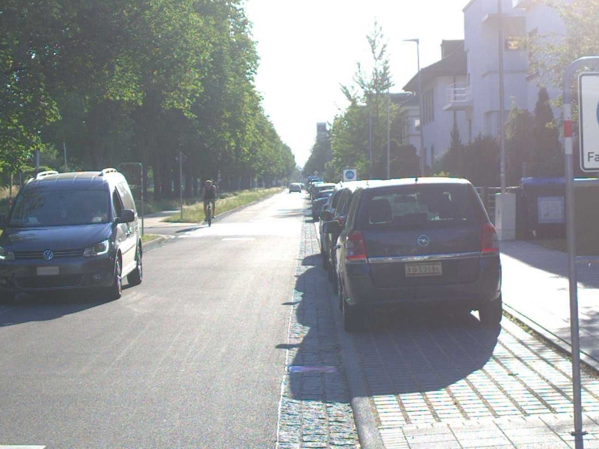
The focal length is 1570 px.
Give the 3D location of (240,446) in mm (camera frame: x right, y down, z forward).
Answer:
(-371, 1394, 9908)

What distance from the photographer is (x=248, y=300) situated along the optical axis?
855 inches

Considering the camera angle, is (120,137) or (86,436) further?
(120,137)

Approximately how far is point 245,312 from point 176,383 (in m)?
6.71

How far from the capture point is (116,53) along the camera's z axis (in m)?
45.2

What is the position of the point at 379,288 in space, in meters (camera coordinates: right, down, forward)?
(0.83, 0.66, 16.36)

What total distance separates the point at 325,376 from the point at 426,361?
1.18 meters

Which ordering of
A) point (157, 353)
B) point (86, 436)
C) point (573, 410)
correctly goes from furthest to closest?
point (157, 353), point (573, 410), point (86, 436)

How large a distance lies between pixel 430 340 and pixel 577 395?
170 inches

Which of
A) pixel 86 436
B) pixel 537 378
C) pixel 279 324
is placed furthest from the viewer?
pixel 279 324

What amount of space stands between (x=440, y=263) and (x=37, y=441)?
719 cm

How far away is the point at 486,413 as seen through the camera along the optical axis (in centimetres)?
1088

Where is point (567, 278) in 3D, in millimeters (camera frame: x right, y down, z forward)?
(3847, 772, 22565)

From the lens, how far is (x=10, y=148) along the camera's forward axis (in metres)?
48.4

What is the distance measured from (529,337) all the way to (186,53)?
100ft

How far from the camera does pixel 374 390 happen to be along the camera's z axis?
12.3m

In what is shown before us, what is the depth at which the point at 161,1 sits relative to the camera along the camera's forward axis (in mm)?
45871

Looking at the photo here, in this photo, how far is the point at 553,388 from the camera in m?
12.0

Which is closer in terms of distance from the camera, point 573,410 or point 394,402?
point 573,410

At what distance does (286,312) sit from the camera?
19.7 m

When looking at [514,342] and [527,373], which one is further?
[514,342]

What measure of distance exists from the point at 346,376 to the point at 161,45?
32.1m

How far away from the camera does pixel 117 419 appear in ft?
35.7
